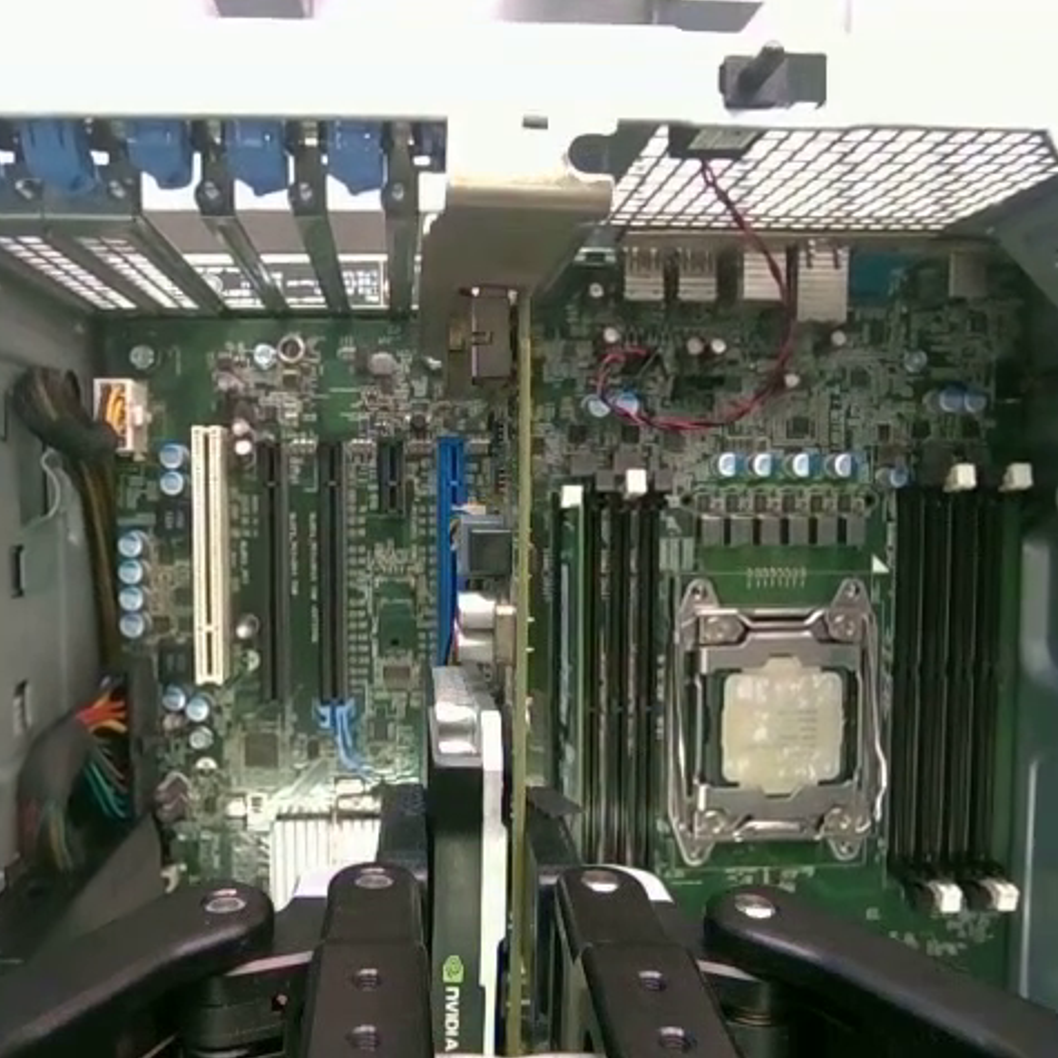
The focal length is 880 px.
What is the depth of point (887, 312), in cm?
30.8
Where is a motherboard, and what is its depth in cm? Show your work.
Pixel: (771, 571)
Edges: (120, 586), (1006, 619)
Span in pixels = sqrt((1006 - 120)**2 + (619 - 586)**2) = 887 px
True span ~ 31.2 cm
Depth = focal length * true span / span in pixels = 880 * 31.2 / 887 = 31.0 cm
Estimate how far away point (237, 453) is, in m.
0.295
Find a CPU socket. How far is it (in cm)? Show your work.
Pixel: (776, 756)
Edges: (776, 609), (776, 840)
Span in pixels = 840 - 609 = 231 px
True span ~ 8.3 cm
Depth = focal length * true span / span in pixels = 880 * 8.3 / 231 = 31.6 cm
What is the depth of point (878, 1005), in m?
0.084
